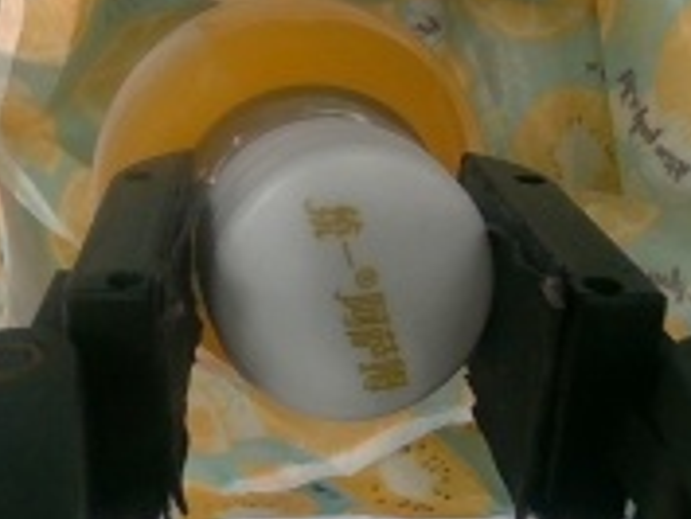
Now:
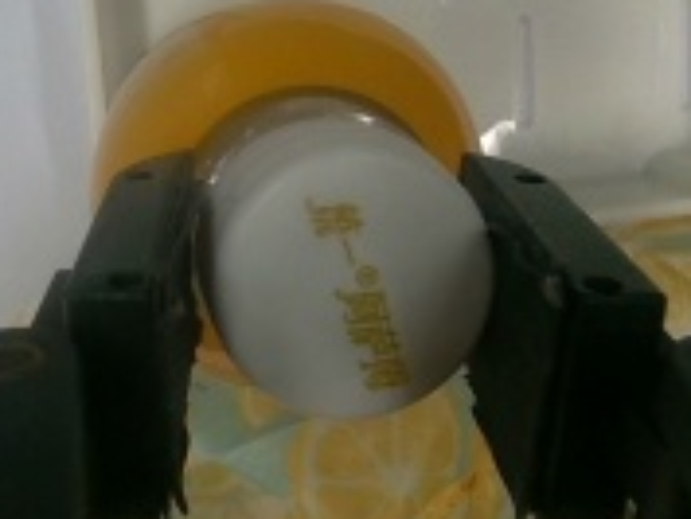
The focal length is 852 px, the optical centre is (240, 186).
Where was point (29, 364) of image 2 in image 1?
on the gripper
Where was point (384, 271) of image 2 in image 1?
moved
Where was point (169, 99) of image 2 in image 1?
moved
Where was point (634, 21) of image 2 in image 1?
out of view
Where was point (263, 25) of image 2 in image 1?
moved
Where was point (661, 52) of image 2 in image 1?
out of view
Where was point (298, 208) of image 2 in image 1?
moved
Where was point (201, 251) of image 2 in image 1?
on the gripper
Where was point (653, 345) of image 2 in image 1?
on the gripper
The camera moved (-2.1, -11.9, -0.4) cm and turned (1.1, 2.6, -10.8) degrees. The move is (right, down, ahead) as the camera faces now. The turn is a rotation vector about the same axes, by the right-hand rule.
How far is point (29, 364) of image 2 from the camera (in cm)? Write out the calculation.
Match in image 1: it moves with the camera, so can't triangulate
Depth ≈ 7.1 cm
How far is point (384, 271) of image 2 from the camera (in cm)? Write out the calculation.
Match in image 1: it moved, so can't triangulate
Depth ≈ 9.0 cm
